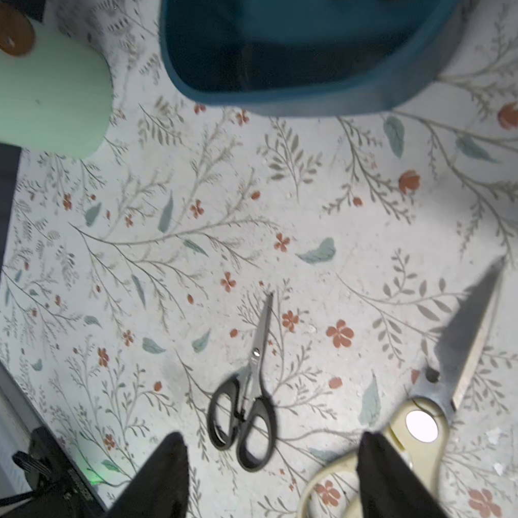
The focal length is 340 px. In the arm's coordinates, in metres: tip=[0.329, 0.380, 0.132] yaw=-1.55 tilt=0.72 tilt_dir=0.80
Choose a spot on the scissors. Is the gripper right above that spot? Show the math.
Scissors: pixel (417, 432)
Spot straight below the gripper: (391, 355)
Gap right in the image ≈ 0.016 m
Gap up in the image ≈ -0.033 m
Image right, in the arm's axes = (cos(yaw), sin(yaw)) = (cos(-1.55), sin(-1.55)) = (0.021, -1.000)
Image up, in the arm's axes = (-sin(yaw), cos(yaw)) = (1.000, 0.021)
Move = gap right * image right + gap up * image up = 0.016 * (0.021, -1.000) + (-0.033) * (1.000, 0.021) = (-0.033, -0.017) m
Goal = tip + move = (0.329, 0.380) + (-0.033, -0.017) = (0.296, 0.363) m
Length of the move = sqrt((-0.033)^2 + (-0.017)^2) = 0.037 m
Lined up (within 0.02 m)? 0.037 >= 0.02, so no
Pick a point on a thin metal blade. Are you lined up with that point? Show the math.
Thin metal blade: pixel (462, 340)
Spot straight below the gripper: (391, 355)
Gap right in the image ≈ 0.037 m
Gap up in the image ≈ 0.013 m
Image right, in the arm's axes = (cos(yaw), sin(yaw)) = (cos(-1.55), sin(-1.55)) = (0.021, -1.000)
Image up, in the arm's axes = (-sin(yaw), cos(yaw)) = (1.000, 0.021)
Move = gap right * image right + gap up * image up = 0.037 * (0.021, -1.000) + 0.013 * (1.000, 0.021) = (0.014, -0.037) m
Goal = tip + move = (0.329, 0.380) + (0.014, -0.037) = (0.343, 0.343) m
Length of the move = sqrt(0.014^2 + (-0.037)^2) = 0.040 m
Lined up (within 0.02 m)? 0.040 >= 0.02, so no
